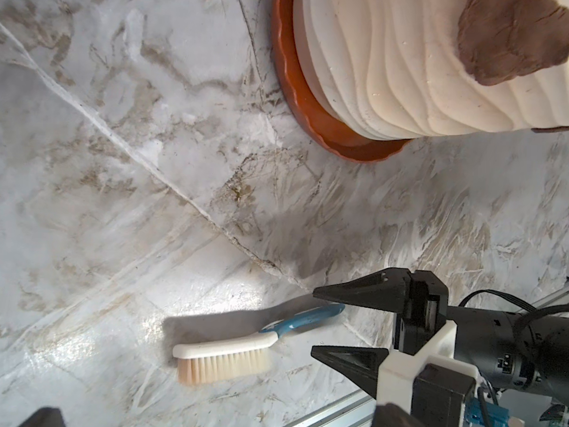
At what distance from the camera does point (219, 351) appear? Approximately 263 mm.
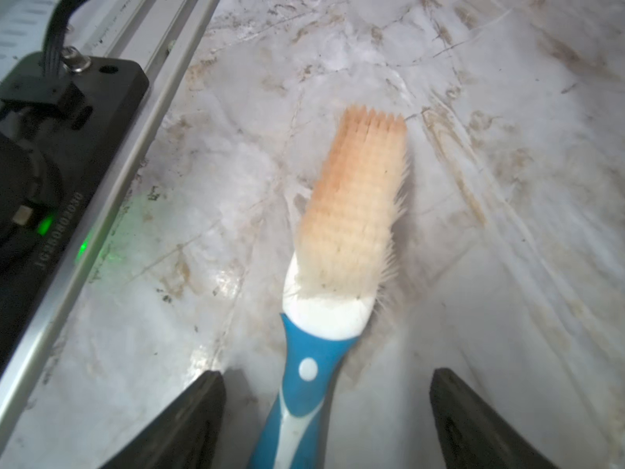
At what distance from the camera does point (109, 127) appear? Approximately 142 mm.
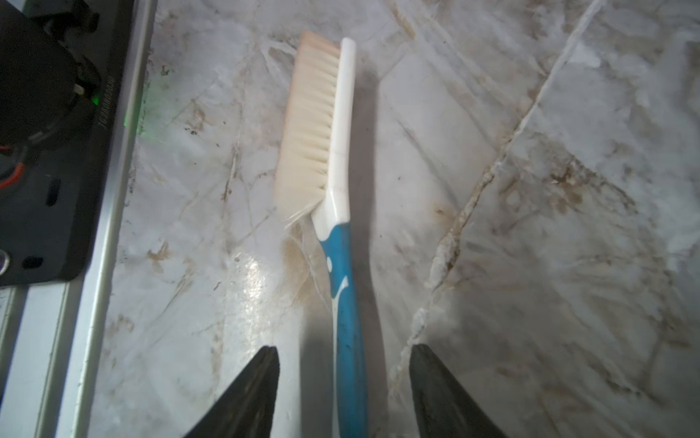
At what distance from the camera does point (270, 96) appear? Approximately 153 mm.
